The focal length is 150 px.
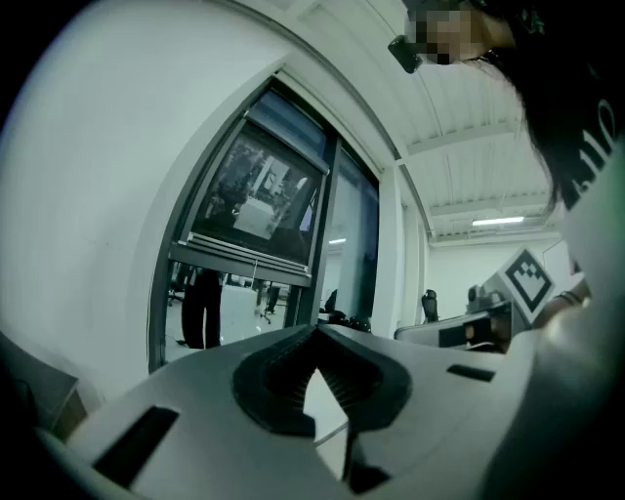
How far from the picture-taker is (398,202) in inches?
63.36

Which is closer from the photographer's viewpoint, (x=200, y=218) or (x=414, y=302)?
(x=200, y=218)

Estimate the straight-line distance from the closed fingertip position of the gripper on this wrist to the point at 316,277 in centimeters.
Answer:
78.7

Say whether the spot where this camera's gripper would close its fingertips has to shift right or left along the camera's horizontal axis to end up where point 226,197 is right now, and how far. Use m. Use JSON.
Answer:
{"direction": "left", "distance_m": 0.431}

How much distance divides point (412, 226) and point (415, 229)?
9.4cm

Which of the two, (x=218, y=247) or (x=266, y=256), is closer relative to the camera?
(x=218, y=247)

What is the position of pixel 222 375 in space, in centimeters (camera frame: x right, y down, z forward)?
(-3.6, 4.9, 4.1)

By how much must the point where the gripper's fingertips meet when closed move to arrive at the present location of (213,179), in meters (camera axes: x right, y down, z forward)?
(-0.478, -0.383, 0.452)

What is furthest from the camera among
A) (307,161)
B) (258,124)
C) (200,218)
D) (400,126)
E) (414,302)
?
(414,302)

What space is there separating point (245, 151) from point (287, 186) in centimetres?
31.7

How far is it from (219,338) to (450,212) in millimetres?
4083

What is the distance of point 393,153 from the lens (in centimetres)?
161.7

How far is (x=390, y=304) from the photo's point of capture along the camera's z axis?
4.274 ft

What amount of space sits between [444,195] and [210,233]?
3663mm

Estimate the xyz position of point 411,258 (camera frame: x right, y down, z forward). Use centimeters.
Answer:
(163.5, 13.6, 224.4)

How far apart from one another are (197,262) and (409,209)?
3.120m

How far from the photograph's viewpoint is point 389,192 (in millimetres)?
1645

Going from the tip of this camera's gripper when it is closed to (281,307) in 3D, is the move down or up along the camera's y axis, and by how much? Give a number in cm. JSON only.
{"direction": "down", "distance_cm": 29.9}

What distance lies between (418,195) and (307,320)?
2941mm

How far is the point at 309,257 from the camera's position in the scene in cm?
94.0

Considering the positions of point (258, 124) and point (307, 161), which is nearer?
point (258, 124)

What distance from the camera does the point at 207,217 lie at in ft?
1.821

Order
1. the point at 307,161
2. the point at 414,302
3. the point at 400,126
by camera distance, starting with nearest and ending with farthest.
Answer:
the point at 307,161 < the point at 400,126 < the point at 414,302

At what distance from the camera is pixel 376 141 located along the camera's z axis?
4.609 feet

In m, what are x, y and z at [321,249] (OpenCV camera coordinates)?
(0.041, -0.005, 0.926)

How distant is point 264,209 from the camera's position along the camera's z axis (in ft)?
2.489

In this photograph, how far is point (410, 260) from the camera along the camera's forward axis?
2.246 m
